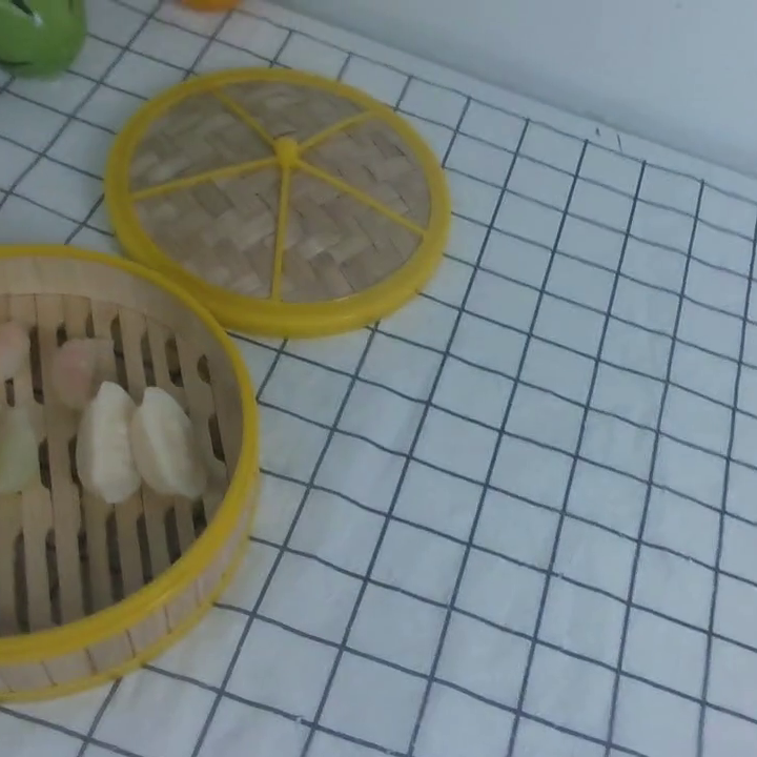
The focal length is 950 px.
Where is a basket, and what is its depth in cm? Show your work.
Location: (230, 495)
Endpoints: (18, 245), (18, 701)
Span in pixels = 701 - 245 = 456 px
Actual span ~ 22.9 cm
Distance = focal length * actual span / span in pixels = 950 * 22.9 / 456 = 47.7 cm
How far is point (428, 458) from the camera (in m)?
0.558
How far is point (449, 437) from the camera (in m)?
0.570
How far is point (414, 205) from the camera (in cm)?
63.5
